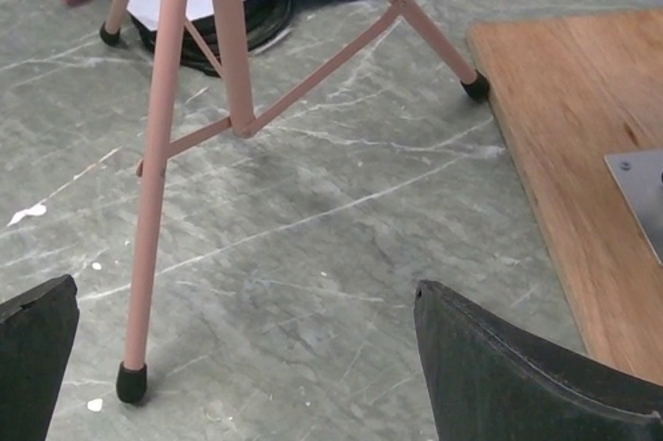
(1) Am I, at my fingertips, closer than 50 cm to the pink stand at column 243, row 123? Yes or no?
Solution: yes
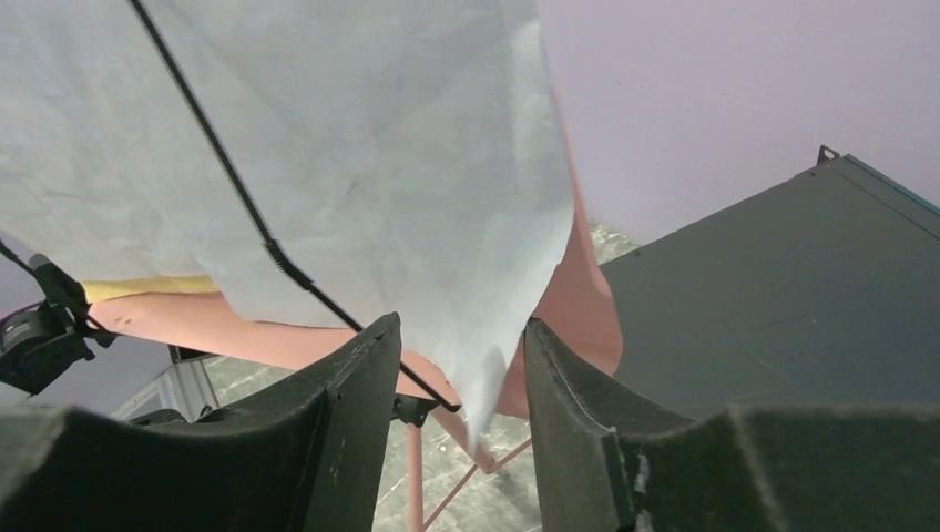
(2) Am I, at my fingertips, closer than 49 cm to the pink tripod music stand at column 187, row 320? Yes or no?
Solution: yes
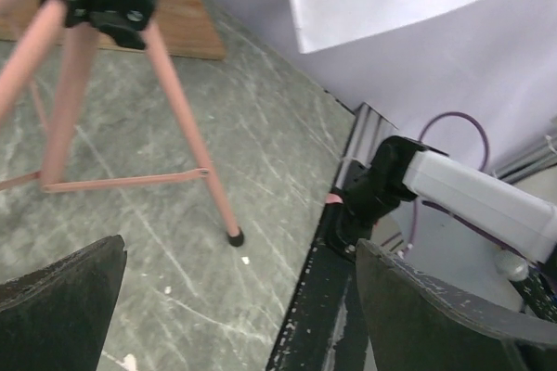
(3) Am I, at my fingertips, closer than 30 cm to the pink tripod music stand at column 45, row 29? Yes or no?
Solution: yes
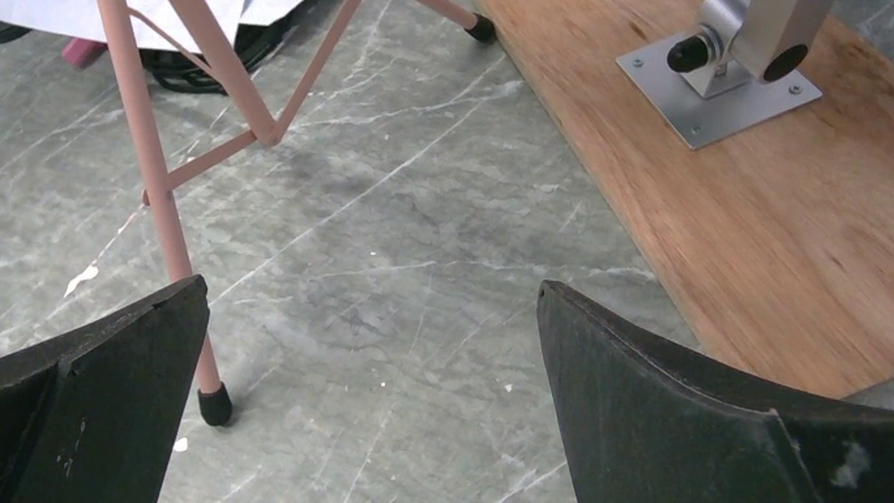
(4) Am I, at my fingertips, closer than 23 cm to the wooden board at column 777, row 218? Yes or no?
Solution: no
